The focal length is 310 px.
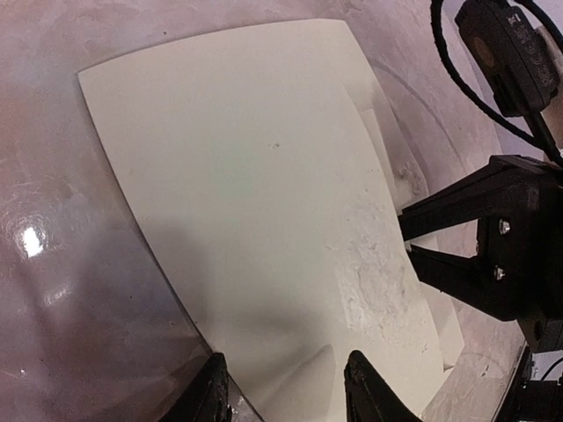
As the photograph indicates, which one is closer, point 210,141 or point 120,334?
point 120,334

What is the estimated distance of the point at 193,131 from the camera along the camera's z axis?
10.5 cm

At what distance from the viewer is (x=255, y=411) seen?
99mm

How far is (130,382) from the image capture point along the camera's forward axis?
0.256 feet

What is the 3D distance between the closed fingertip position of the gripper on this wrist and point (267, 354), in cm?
1.3

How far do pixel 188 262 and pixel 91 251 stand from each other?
0.032 meters

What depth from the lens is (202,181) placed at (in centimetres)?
10.4

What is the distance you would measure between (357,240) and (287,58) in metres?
0.094

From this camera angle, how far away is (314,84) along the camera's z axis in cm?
14.8

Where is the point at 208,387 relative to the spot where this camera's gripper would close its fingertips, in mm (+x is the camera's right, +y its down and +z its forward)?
(-21, -4, -23)

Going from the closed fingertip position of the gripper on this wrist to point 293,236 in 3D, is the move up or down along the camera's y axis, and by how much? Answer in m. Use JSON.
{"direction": "up", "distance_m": 0.041}

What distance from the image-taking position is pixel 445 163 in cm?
22.9

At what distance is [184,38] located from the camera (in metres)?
0.109

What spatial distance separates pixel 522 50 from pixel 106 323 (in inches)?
6.78

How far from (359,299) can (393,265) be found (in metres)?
0.028

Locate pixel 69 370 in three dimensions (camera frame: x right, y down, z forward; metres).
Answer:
(-0.063, 0.047, 0.068)

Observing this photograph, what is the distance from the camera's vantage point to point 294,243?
0.394ft

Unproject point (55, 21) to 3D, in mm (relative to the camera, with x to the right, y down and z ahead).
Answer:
(-83, -70, 78)

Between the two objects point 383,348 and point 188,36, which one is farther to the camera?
point 383,348

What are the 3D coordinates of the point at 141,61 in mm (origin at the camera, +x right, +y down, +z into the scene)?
(-52, -55, 97)

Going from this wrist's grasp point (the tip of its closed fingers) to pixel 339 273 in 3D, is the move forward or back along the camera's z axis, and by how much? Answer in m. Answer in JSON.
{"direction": "forward", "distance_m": 0.033}

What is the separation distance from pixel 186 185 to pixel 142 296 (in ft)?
0.128

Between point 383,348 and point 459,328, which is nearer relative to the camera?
point 383,348

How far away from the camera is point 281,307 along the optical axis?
0.366ft

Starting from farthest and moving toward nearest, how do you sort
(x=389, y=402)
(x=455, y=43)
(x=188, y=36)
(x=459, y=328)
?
1. (x=455, y=43)
2. (x=459, y=328)
3. (x=188, y=36)
4. (x=389, y=402)

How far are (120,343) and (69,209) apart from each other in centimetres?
4.3

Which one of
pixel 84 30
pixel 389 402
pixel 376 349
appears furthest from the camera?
pixel 376 349
